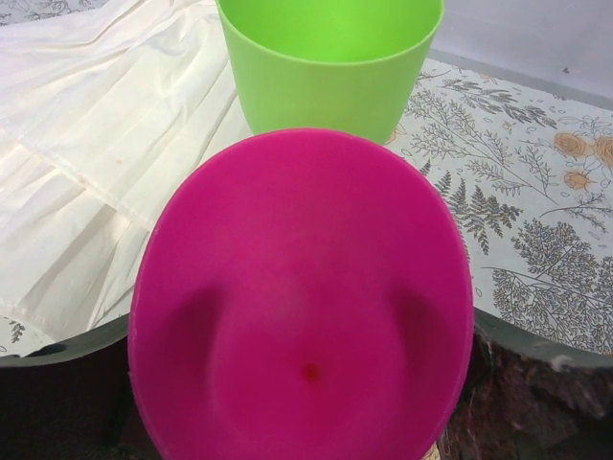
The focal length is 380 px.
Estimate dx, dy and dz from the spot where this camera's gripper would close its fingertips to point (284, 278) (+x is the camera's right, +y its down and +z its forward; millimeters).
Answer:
(-7, -5, -36)

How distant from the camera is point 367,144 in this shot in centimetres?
9.3

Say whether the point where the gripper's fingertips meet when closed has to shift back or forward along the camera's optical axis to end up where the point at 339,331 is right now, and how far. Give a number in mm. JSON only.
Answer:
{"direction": "back", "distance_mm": 39}

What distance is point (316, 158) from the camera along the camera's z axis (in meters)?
0.099

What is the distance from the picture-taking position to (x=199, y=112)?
267 mm

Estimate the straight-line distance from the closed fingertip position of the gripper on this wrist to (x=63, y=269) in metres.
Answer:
0.150

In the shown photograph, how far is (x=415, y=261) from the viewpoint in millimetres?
96

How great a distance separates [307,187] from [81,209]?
187mm

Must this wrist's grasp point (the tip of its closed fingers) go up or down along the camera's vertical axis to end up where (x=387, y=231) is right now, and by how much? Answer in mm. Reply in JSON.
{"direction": "up", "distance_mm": 19}

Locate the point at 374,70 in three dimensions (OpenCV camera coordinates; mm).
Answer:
(21, -54, 122)

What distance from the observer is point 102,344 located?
0.246 feet

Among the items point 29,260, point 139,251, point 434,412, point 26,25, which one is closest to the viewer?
point 434,412

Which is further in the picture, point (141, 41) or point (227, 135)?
point (141, 41)

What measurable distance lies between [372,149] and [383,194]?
0.012m

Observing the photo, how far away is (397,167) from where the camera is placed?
0.301ft

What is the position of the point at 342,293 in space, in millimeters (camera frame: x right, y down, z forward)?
(10, 18, 111)

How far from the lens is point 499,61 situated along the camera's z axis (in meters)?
0.389

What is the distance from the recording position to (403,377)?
9.5 centimetres

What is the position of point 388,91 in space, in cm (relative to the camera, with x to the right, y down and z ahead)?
(2.9, -5.2, 13.7)

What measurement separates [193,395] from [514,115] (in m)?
0.365

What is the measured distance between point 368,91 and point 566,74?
0.363 meters

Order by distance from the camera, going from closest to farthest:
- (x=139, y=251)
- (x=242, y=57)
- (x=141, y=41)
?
(x=242, y=57) < (x=139, y=251) < (x=141, y=41)

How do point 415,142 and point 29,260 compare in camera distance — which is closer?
point 29,260

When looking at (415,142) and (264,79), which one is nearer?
(264,79)

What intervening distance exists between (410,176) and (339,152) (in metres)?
0.019

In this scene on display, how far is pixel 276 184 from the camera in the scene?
10.2cm

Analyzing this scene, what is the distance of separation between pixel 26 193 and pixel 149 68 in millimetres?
119
